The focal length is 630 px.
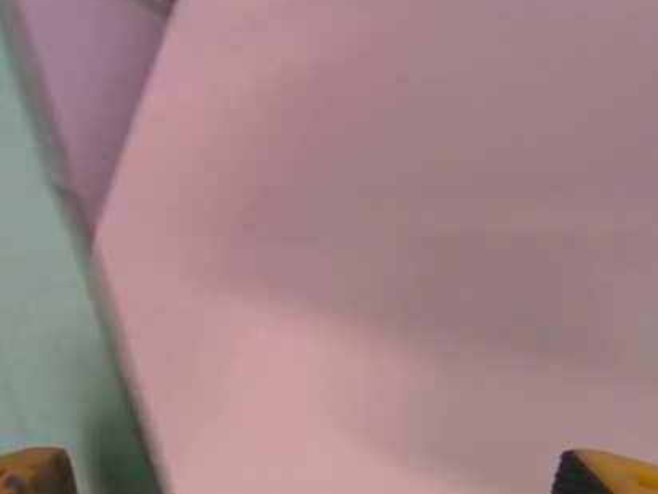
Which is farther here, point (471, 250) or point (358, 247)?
point (358, 247)

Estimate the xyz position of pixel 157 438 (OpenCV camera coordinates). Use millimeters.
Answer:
(-134, 149, 482)

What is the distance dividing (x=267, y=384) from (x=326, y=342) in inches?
2.22

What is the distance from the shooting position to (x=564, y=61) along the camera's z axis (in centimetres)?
30.9

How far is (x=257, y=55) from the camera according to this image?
0.57m

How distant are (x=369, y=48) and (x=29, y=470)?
0.40 m

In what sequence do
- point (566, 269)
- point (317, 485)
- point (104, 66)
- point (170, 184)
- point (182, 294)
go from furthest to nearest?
point (104, 66) → point (170, 184) → point (182, 294) → point (317, 485) → point (566, 269)

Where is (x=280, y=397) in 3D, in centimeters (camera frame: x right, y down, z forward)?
(-3.0, 9.3, 38.7)

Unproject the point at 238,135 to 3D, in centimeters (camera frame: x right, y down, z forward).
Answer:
(-8.0, -9.8, 54.7)

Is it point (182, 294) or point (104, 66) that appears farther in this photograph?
point (104, 66)

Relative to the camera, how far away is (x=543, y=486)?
248 millimetres

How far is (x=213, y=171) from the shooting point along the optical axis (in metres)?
0.56

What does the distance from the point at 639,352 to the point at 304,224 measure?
0.786 ft

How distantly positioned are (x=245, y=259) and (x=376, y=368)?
170 millimetres

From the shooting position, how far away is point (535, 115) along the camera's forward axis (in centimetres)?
31.1

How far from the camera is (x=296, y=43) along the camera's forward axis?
52.4cm

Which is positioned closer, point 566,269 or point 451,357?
point 566,269

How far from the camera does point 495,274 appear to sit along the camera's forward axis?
0.978ft

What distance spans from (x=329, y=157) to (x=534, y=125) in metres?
0.16

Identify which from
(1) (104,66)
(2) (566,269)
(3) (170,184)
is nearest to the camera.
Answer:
(2) (566,269)

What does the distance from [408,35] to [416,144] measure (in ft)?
0.29

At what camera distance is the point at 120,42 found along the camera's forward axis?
0.84m

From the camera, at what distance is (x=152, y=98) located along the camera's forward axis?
75.9cm
